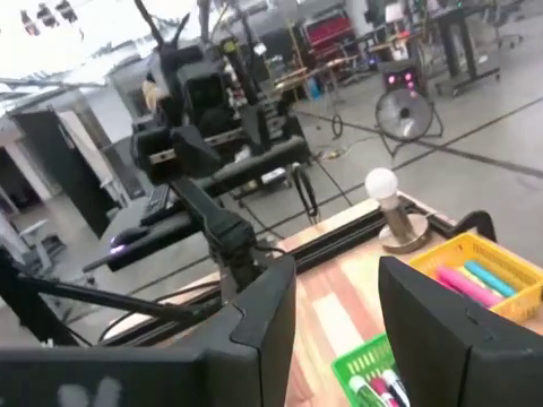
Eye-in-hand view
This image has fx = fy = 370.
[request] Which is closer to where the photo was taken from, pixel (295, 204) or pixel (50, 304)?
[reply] pixel (50, 304)
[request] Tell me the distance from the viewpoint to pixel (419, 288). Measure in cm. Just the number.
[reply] 7.9
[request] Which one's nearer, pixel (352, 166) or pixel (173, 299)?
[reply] pixel (173, 299)
